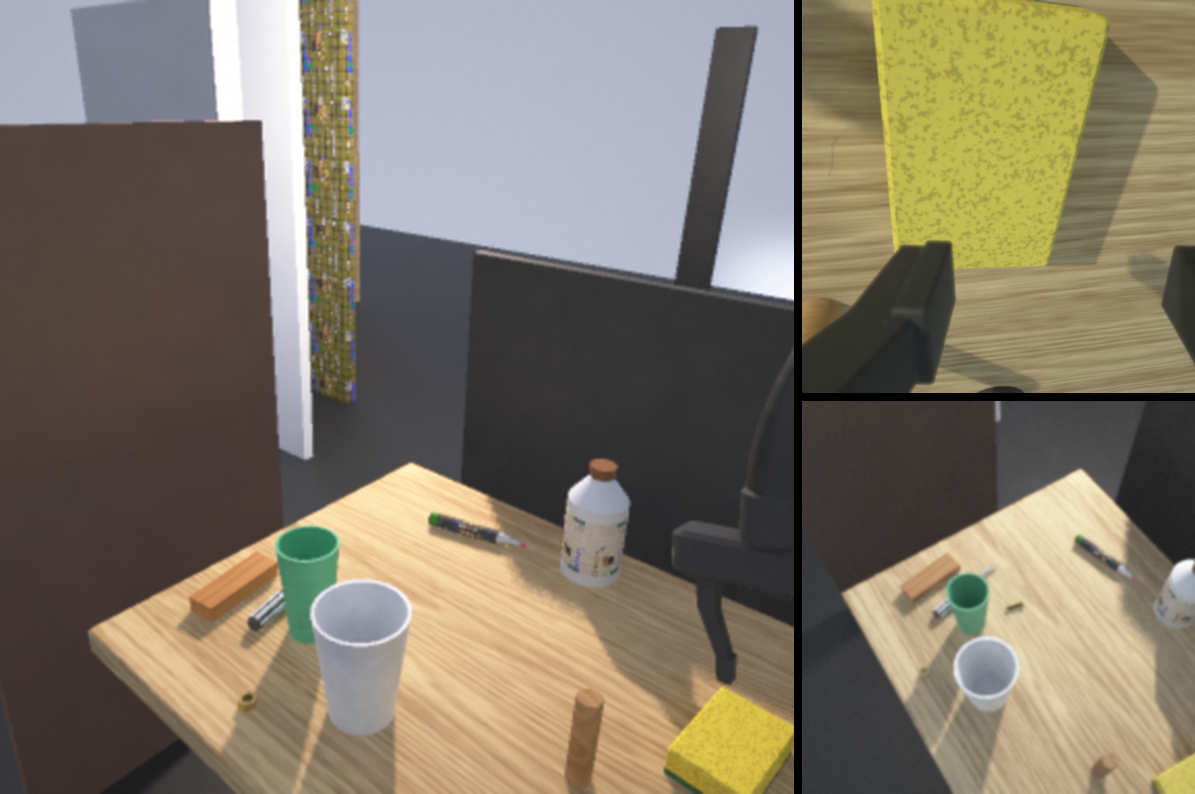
Of the sponge at (984, 120) and point (1028, 277), is the latter farther from the camera?
Answer:
Yes
please estimate depth for point (899, 57)
Answer:
9.8 cm
Is point (1079, 319) or point (852, 29) the nearer one?
Answer:
Point (852, 29)
Between the sponge at (984, 120) and point (955, 79), what's the distance?
Answer:
1.6 cm
